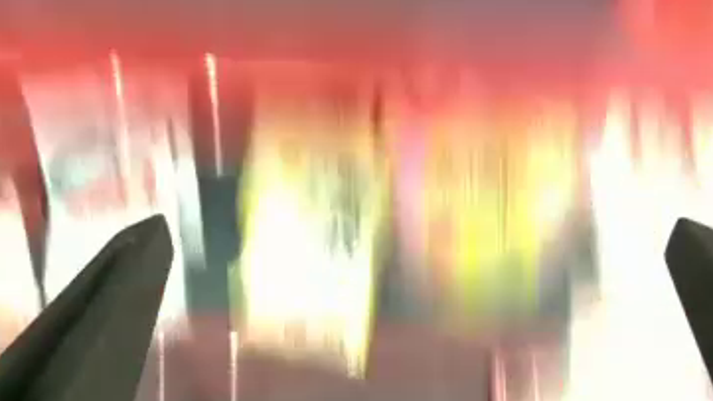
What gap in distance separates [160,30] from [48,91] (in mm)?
56

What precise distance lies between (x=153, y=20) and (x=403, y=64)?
100 mm

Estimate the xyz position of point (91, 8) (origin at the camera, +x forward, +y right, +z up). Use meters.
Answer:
(0.257, -0.102, 0.074)

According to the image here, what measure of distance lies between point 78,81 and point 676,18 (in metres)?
0.25

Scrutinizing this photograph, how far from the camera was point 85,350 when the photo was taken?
0.09m

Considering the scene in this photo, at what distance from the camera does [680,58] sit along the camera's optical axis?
0.900 ft

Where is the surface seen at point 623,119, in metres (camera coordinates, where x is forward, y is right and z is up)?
(0.289, 0.120, 0.036)

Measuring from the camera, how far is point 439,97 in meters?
0.28

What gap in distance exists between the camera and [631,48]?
27.1cm

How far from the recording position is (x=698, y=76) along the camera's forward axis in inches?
10.97

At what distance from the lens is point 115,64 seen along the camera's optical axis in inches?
10.41

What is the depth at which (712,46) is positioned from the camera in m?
0.27

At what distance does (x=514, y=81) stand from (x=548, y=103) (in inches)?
0.76

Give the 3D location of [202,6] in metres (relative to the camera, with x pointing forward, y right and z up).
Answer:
(0.257, -0.059, 0.075)

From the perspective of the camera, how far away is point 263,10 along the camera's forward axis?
0.841 ft

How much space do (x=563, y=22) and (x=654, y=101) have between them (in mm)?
59

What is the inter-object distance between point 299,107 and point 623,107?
0.14 m

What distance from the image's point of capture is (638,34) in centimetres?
26.8
